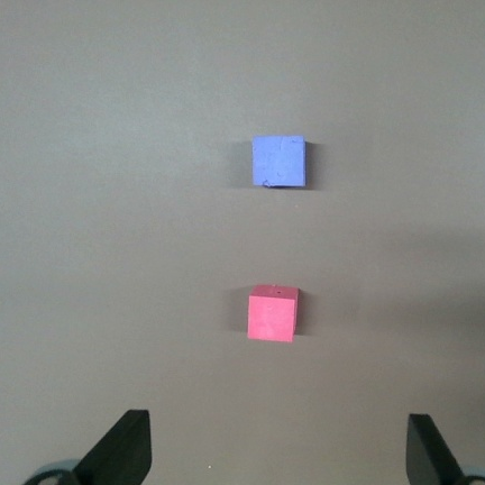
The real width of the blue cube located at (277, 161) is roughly 6.2 centimeters.
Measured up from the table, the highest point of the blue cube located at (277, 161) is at 6.1 centimeters.
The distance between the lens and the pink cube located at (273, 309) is 56.7 centimeters.
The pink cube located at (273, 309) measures 6.0 centimeters across.
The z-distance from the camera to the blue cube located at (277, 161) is 52.6 centimeters.
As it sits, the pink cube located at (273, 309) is 5.8 centimeters tall.
